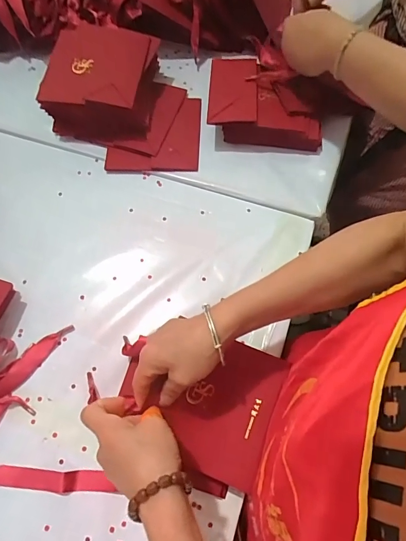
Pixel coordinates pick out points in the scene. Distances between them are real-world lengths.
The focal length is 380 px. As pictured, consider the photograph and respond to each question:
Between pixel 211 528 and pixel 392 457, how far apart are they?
30.7 centimetres

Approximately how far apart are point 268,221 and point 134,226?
191 mm

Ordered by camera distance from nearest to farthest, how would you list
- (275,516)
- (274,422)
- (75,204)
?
1. (275,516)
2. (274,422)
3. (75,204)

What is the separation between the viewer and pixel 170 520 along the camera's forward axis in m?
0.270

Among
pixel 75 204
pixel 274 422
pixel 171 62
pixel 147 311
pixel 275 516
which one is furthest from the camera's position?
pixel 171 62

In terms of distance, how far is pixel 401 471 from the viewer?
156 mm

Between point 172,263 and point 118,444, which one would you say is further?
point 172,263

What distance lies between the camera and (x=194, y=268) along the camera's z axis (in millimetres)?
506

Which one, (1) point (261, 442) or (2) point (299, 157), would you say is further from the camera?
(2) point (299, 157)

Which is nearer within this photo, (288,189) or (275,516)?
(275,516)

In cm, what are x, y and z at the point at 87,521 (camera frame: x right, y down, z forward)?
(-12.2, 26.6, 39.8)

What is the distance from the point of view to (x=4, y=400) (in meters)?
0.441

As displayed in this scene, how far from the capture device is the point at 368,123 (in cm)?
60.1

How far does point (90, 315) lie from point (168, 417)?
0.172 meters

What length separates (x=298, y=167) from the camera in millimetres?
563

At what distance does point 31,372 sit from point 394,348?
418mm

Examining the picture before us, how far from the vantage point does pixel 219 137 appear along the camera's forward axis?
550mm

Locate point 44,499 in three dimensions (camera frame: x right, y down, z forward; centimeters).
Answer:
(-17.1, 24.7, 40.6)

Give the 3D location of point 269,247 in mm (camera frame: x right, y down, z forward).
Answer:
(92, -32, 525)

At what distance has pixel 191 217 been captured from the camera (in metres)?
0.538

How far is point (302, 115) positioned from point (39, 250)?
42.1cm

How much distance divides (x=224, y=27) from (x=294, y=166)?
245 mm

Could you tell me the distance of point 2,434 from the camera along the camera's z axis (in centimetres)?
43.2
